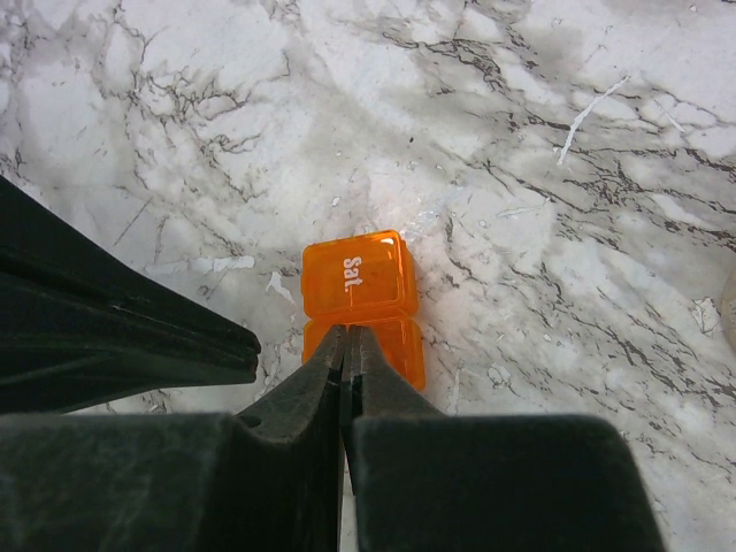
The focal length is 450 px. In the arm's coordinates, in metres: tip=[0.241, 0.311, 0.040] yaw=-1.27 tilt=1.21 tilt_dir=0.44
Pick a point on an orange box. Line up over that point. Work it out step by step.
Orange box: at (359, 278)
Where the gripper would land: (375, 346)
Offset right in the image ~ 0.002 m
Offset up in the image ~ 0.019 m
Image right, in the arm's axes = (cos(yaw), sin(yaw)) = (cos(-1.27), sin(-1.27)) = (0.296, -0.955)
Image up, in the arm's axes = (-sin(yaw), cos(yaw)) = (0.955, 0.296)
Move = offset right * image right + offset up * image up = 0.002 * (0.296, -0.955) + 0.019 * (0.955, 0.296) = (0.019, 0.004) m
Goal = tip + move = (0.241, 0.311) + (0.019, 0.004) = (0.260, 0.315) m
Distance to move = sqrt(0.019**2 + 0.004**2) = 0.019 m
Already lined up (within 0.02 m)? 0.019 < 0.02, so yes
